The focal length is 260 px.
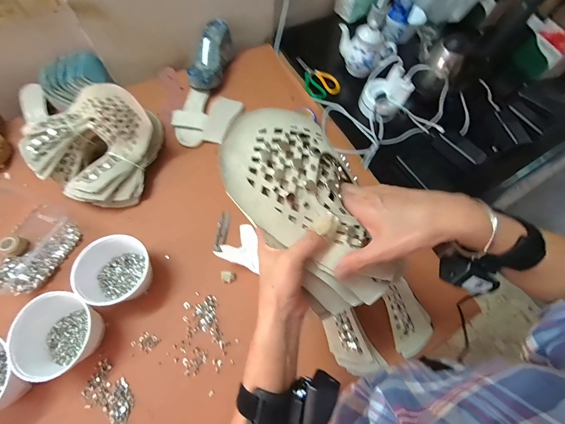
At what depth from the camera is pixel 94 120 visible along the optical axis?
0.580m

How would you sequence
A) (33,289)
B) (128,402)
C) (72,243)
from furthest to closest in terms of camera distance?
(72,243), (33,289), (128,402)

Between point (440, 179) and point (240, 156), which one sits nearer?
point (240, 156)

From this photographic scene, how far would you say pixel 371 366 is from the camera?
0.464 m

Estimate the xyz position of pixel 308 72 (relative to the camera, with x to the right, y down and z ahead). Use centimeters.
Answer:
(9.2, -49.2, 92.4)

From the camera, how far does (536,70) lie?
1.083 m

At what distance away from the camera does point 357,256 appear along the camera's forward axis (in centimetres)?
26.6

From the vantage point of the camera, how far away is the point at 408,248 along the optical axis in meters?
0.252

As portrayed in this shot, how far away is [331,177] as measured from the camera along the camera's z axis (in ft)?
0.925

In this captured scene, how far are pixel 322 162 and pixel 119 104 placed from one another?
1.711ft

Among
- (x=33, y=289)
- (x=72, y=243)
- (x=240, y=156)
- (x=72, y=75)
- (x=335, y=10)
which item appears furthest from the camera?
(x=335, y=10)

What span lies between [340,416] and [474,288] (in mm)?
268

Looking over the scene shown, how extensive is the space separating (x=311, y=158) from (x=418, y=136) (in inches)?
28.34

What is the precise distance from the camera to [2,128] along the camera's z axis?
0.718 m

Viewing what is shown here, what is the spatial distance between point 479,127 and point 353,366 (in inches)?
35.89

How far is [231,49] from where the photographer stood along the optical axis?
0.876 metres

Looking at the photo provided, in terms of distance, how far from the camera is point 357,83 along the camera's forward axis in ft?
3.083

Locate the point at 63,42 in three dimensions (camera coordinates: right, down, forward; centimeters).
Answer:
(-59.7, -46.1, 71.7)

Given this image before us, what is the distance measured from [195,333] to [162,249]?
0.646 feet

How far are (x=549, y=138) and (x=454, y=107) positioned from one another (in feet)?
0.956

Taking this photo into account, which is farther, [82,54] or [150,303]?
[82,54]

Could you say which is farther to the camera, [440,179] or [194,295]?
[440,179]

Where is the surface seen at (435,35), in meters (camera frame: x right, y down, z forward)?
(0.660, -0.763, 1.135)
